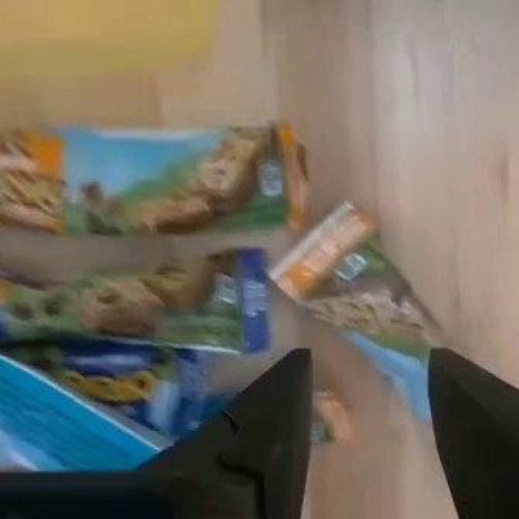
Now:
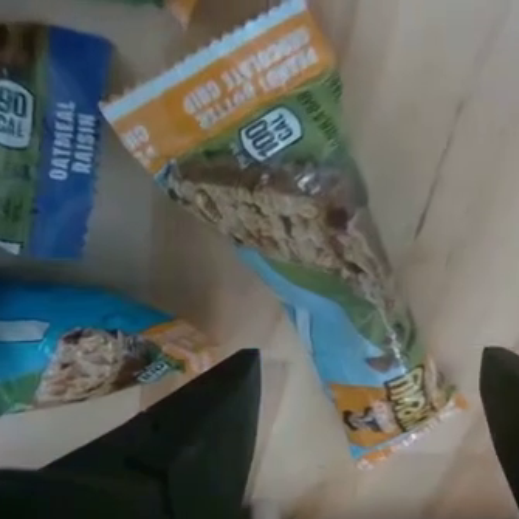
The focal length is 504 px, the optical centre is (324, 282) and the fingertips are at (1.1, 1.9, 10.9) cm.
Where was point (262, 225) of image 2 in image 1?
[358, 313]
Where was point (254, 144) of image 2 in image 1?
[344, 273]
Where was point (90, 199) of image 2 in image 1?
[267, 322]
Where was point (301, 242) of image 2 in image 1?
[381, 317]
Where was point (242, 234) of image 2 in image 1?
[348, 321]
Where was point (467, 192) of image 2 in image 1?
[477, 276]
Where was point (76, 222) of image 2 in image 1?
[262, 336]
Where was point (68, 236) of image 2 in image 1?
[260, 342]
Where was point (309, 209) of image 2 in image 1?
[380, 298]
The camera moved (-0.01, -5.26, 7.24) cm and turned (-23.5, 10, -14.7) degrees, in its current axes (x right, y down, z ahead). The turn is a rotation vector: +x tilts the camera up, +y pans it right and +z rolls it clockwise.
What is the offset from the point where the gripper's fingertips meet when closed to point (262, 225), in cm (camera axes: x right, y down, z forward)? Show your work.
Same point in image 1: (358, 313)
Lens distortion: small
With the camera's turn undone = (358, 313) rotated by (23.5, -10, 14.7) degrees = (287, 97)
Parallax in y = 97 - 225 = -128 px
Pixels from centre = 97 - 282 = -185 px
Depth = (focal length * move down - pixels from centre * move ahead) / parallax = (504 * (-5.26) - (-185) * 7.24) / (-128) = (-2651.04 - (-1339.4)) / (-128) = -1311.64 / (-128) = 10.2 cm
Right of the camera = (x - centre x) * depth / focal length = (262 - 324) * 10.2 / 504 = -1.3 cm
Down from the camera = (y - centre y) * depth / focal length = (225 - 282) * 10.2 / 504 = -1.2 cm
Offset = (right, down, depth) - fingertips = (-1.3, -1.2, 10.2) - (1.1, 1.9, 10.9) = (-2.4, -3.1, -0.7) cm
Between the fingers? no
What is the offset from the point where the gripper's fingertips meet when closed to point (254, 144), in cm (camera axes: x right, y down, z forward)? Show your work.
Same point in image 1: (344, 273)
Lens distortion: small
With the camera's turn undone = (344, 273) rotated by (23.5, -10, 14.7) degrees = (284, 47)
Parallax in y = 47 - 144 = -97 px
Pixels from centre = 47 - 282 = -235 px
Depth = (focal length * move down - pixels from centre * move ahead) / parallax = (504 * (-5.26) - (-235) * 7.24) / (-97) = (-2651.04 - (-1701.4)) / (-97) = -949.64 / (-97) = 9.8 cm
Right of the camera = (x - centre x) * depth / focal length = (254 - 324) * 9.8 / 504 = -1.4 cm
Down from the camera = (y - centre y) * depth / focal length = (144 - 282) * 9.8 / 504 = -2.7 cm
Offset = (right, down, depth) - fingertips = (-1.4, -2.7, 9.8) - (1.1, 1.9, 10.9) = (-2.5, -4.6, -1.1) cm
Between the fingers? no
